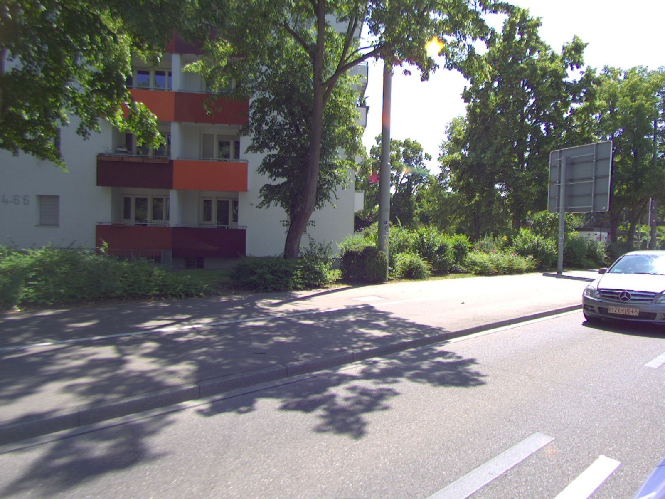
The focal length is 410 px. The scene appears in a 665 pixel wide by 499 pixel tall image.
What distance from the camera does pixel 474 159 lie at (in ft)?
94.7

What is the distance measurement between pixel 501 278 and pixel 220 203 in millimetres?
12023

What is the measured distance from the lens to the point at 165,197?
18.3 m

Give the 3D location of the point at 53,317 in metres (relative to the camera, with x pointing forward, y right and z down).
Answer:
(6.75, -4.41, 1.03)

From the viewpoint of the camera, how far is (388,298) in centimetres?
948

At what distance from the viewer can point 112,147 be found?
17.3 meters

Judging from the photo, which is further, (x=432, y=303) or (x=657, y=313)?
(x=432, y=303)

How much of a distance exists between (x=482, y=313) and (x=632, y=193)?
29.1 meters

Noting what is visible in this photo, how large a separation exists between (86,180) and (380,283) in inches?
512

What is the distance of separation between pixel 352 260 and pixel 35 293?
7831 millimetres

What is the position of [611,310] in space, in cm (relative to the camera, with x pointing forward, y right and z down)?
(749, 521, 111)

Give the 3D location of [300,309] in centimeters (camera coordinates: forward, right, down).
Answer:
(794, -61, 111)

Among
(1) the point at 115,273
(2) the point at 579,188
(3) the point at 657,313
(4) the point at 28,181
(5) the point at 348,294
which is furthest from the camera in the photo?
(2) the point at 579,188

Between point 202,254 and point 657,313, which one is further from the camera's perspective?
point 202,254

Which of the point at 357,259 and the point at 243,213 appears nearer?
the point at 357,259

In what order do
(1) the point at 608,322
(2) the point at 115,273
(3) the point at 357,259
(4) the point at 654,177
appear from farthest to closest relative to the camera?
1. (4) the point at 654,177
2. (3) the point at 357,259
3. (2) the point at 115,273
4. (1) the point at 608,322

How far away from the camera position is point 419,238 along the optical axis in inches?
621

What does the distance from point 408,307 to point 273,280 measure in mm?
3722

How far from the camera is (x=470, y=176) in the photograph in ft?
110

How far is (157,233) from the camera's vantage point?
1705 cm

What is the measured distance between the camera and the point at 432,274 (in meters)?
15.2

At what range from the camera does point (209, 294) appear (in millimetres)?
9430

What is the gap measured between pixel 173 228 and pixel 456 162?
21.0 m
